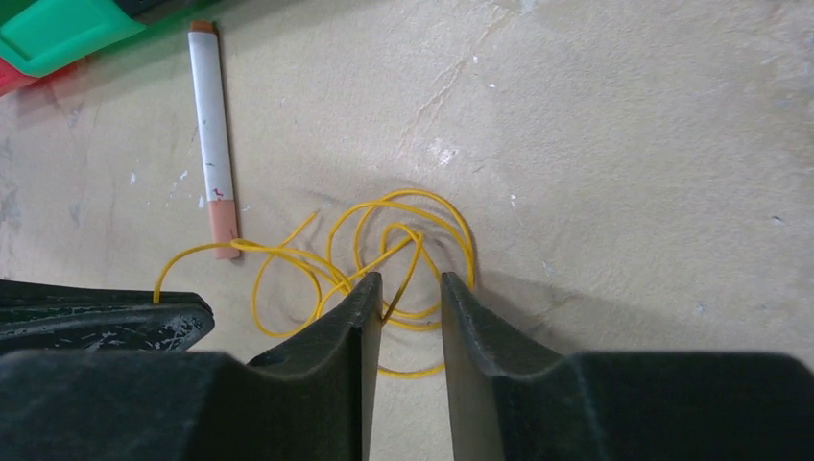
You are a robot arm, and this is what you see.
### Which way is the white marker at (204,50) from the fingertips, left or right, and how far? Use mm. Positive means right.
-106

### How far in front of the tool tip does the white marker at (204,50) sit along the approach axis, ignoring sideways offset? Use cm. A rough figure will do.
13

